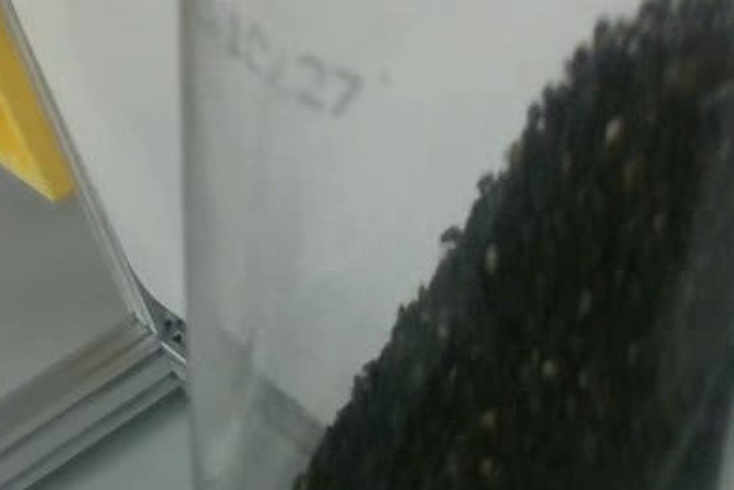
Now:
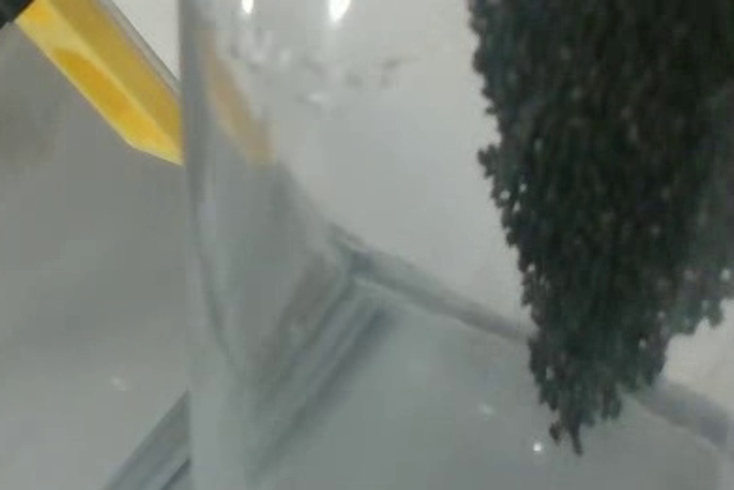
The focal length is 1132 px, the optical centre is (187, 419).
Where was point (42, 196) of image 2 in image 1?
out of view
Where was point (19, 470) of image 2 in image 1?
out of view
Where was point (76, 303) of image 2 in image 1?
out of view
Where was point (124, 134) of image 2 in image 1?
out of view
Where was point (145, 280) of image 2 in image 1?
out of view
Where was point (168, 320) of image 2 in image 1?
out of view
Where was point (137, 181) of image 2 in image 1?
out of view
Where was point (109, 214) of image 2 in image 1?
out of view
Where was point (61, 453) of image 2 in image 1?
out of view
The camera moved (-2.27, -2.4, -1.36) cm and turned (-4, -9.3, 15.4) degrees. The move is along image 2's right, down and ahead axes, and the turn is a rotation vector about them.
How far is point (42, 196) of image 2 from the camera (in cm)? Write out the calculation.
In image 1: out of view, so can't triangulate
Depth ≈ 146.3 cm
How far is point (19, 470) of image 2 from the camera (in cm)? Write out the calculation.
In image 1: out of view, so can't triangulate
Depth ≈ 117.4 cm
